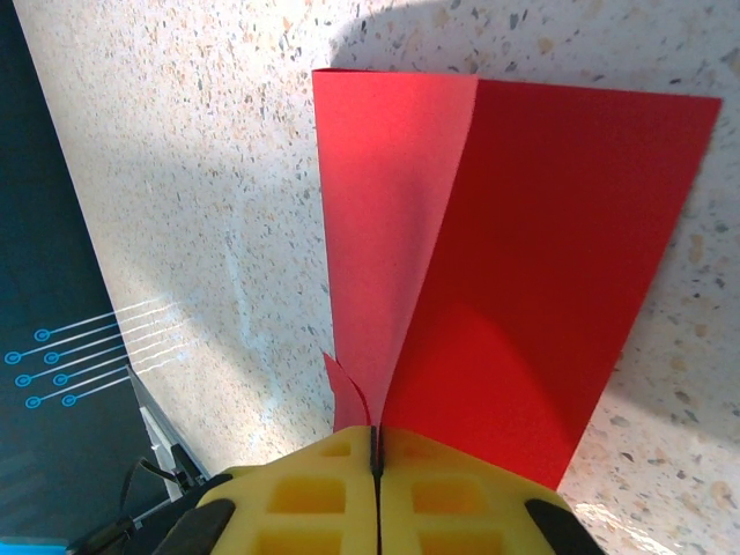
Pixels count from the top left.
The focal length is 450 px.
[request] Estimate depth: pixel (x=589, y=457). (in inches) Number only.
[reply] 4
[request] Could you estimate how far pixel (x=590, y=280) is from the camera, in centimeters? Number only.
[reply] 8
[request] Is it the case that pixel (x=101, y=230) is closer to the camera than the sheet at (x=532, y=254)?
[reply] no
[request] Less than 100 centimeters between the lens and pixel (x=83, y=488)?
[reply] yes
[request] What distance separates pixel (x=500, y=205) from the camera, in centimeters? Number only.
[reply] 9
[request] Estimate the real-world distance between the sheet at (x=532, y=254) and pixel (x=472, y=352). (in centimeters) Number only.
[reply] 3
